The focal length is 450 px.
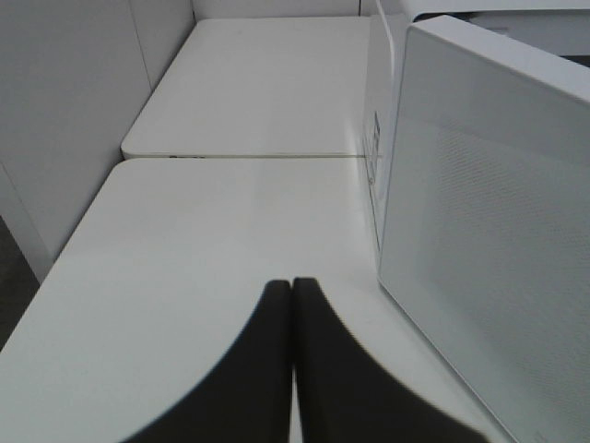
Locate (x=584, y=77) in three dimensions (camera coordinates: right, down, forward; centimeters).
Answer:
(13.4, -5.6, 21.0)

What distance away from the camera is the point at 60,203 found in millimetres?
522

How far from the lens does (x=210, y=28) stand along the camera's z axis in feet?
3.602

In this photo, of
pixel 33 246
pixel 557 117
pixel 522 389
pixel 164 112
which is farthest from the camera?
pixel 164 112

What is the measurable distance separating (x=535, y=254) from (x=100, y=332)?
1.188ft

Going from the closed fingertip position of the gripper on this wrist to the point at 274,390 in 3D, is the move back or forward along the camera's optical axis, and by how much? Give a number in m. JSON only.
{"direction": "back", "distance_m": 0.050}

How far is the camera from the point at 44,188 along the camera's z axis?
1.615 ft

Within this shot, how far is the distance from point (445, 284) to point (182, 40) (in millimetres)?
879

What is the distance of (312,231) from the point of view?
51.5 centimetres

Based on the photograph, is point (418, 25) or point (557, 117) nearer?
point (557, 117)

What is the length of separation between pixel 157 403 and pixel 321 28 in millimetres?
909

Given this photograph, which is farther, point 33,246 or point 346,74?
point 346,74

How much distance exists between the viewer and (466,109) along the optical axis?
10.53 inches

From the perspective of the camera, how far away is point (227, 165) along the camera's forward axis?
0.633 m

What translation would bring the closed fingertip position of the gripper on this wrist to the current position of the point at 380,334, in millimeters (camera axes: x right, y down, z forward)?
(77, 86, 282)

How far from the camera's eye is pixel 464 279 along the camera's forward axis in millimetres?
318

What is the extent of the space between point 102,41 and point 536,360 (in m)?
0.628

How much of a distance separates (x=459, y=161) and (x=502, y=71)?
2.65 inches

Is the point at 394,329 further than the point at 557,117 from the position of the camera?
Yes

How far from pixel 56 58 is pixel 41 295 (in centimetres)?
26.3

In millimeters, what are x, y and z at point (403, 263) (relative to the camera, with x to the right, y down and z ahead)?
(93, 53, 387)

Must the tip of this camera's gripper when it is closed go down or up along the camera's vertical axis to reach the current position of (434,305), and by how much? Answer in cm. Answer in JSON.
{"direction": "down", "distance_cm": 5.1}

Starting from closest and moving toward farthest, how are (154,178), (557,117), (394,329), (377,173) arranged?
(557,117)
(394,329)
(377,173)
(154,178)

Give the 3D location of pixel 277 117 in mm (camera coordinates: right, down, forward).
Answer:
(-25, -135, 734)

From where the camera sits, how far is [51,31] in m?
0.509

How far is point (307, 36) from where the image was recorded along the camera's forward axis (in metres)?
1.017

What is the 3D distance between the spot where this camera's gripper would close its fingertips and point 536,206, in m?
0.182
